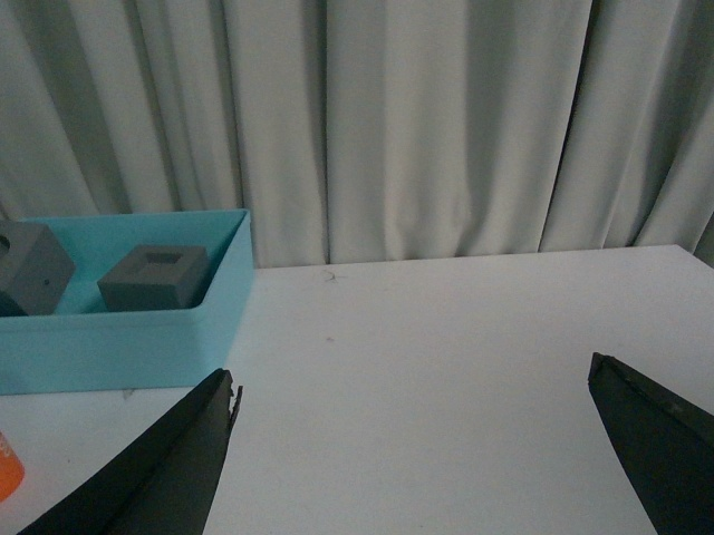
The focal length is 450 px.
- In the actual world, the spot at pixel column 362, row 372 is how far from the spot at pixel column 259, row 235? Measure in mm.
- Around 264 millimeters
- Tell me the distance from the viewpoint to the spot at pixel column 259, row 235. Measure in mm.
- Around 630 millimeters
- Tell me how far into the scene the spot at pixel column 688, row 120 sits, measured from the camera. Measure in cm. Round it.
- Around 58 centimeters
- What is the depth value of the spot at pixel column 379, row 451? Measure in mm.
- Around 390 millimeters
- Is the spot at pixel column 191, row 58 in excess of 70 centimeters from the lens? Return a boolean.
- False
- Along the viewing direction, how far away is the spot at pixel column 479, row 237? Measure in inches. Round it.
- Around 26 inches
